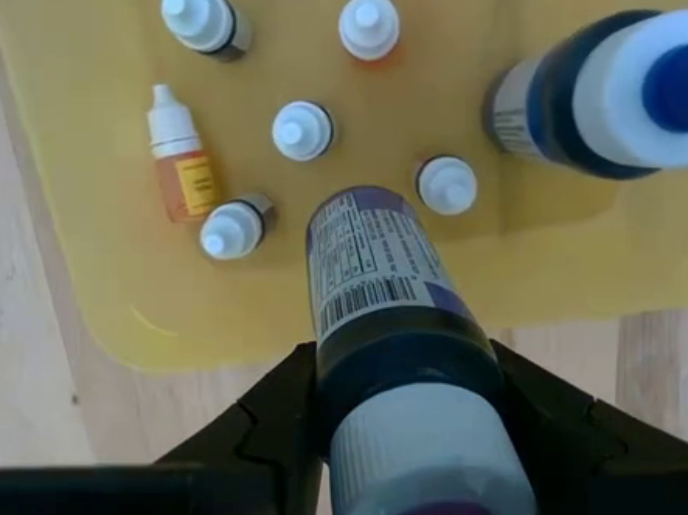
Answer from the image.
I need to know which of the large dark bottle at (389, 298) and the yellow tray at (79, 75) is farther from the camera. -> The yellow tray
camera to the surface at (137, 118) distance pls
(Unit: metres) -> 0.194 metres
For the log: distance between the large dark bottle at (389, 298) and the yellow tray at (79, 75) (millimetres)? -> 165 millimetres
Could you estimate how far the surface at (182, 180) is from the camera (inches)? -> 7.2 inches
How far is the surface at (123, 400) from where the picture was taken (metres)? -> 0.232 metres
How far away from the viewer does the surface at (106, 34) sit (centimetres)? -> 18.5 centimetres
